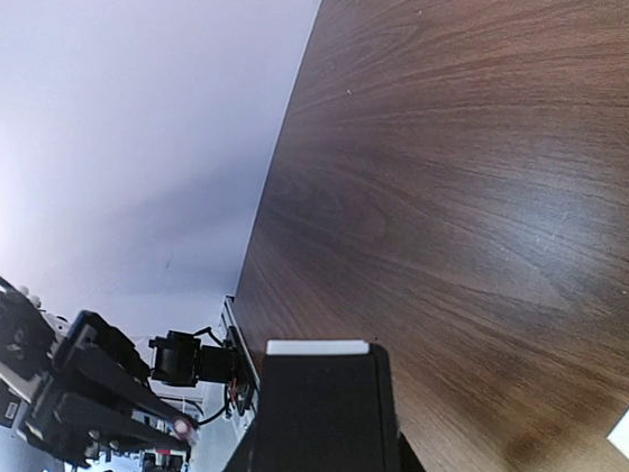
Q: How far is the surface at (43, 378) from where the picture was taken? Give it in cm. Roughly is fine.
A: 18cm
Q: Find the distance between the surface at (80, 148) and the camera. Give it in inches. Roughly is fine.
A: 25in
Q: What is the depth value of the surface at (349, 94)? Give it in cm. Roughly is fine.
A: 44cm
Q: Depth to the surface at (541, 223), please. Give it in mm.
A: 177mm
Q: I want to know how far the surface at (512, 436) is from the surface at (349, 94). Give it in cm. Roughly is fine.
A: 40cm
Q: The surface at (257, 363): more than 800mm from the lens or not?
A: nope
